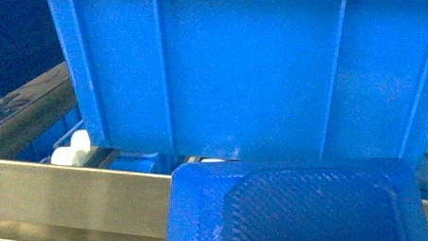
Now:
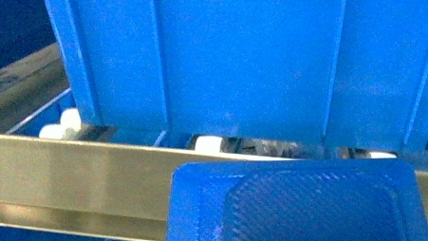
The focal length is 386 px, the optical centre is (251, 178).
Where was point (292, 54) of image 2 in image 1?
[290, 84]
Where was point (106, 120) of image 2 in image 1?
[114, 142]
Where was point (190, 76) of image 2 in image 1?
[194, 103]
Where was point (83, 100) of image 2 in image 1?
[93, 123]
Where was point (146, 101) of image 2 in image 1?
[152, 125]
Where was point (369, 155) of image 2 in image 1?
hidden
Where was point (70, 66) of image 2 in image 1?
[81, 93]
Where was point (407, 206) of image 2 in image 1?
on the gripper
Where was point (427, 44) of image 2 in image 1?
[417, 75]
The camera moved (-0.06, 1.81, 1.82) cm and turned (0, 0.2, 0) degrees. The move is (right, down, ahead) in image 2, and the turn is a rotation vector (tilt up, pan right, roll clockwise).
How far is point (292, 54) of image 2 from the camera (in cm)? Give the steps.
Same point in image 1: (290, 84)
Lens distortion: small
With the camera's turn undone = (290, 84) rotated by (0, -0.2, 0) degrees = (289, 84)
Parallax in y = 84 - 54 = 30 px
Pixels from centre = 84 - 178 = -94 px
Depth = (focal length × move down - pixels from centre × move ahead) / parallax = (386 × 1.81 - (-94) × 1.82) / 30 = (698.66 - (-171.08)) / 30 = 869.74 / 30 = 29.0 cm
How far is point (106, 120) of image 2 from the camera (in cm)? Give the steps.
Same point in image 1: (114, 142)
Lens distortion: small
With the camera's turn undone = (114, 142) rotated by (0, -0.2, 0) degrees = (112, 142)
Parallax in y = 142 - 120 = 22 px
Pixels from centre = 142 - 178 = -36 px
Depth = (focal length × move down - pixels from centre × move ahead) / parallax = (386 × 1.81 - (-36) × 1.82) / 22 = (698.66 - (-65.52)) / 22 = 764.18 / 22 = 34.7 cm
